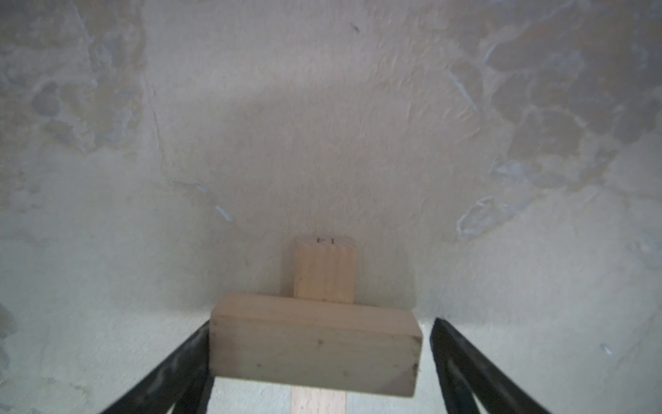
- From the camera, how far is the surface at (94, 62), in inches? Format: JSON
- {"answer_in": 3.9}
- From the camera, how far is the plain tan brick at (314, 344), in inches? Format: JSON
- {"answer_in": 3.2}
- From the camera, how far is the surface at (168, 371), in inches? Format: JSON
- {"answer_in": 2.6}
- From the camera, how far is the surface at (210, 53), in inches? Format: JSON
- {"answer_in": 3.9}
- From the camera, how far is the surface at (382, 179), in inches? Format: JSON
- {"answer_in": 4.0}
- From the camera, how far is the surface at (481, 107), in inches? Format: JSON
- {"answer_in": 3.8}
